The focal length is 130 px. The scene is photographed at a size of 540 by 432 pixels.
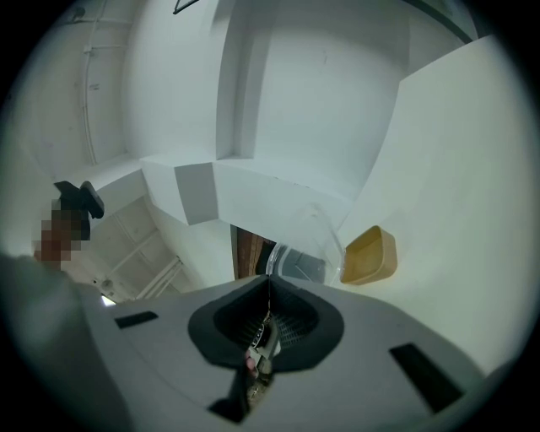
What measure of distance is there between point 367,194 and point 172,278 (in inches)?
120.85

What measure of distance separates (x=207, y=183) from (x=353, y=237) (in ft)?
2.46

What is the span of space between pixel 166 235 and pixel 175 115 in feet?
6.19

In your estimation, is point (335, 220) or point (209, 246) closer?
point (335, 220)

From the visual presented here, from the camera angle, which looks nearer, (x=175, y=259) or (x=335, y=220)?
(x=335, y=220)

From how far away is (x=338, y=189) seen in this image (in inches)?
21.14

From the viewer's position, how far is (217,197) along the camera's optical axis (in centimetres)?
74.2

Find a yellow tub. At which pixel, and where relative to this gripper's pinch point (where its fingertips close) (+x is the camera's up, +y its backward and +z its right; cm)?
[369, 252], offset (-4.7, -16.5, 26.5)

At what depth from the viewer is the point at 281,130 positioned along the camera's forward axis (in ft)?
1.90

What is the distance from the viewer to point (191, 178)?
0.61 meters

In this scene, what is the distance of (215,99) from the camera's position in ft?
1.48

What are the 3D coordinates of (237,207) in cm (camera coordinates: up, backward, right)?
(3.5, -72.4, -18.7)

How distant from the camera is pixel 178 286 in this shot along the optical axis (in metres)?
2.60

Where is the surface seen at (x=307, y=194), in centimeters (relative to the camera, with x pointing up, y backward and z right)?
(8.3, -52.8, 16.1)

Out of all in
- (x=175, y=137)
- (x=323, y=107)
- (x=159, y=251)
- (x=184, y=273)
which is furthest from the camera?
(x=184, y=273)

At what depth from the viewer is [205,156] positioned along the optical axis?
0.64 metres

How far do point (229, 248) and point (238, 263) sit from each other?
39.5 centimetres

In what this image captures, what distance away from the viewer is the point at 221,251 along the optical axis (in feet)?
3.99
